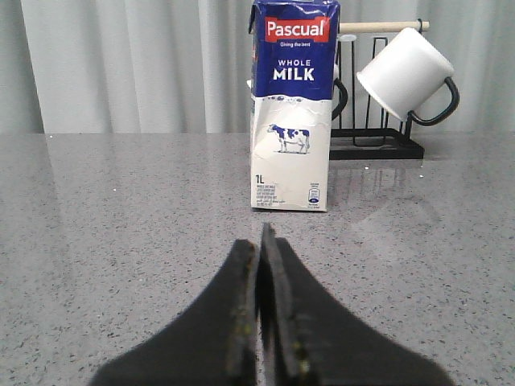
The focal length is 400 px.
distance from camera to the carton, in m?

0.336

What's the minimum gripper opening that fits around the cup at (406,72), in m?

0.117

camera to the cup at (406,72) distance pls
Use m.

0.492

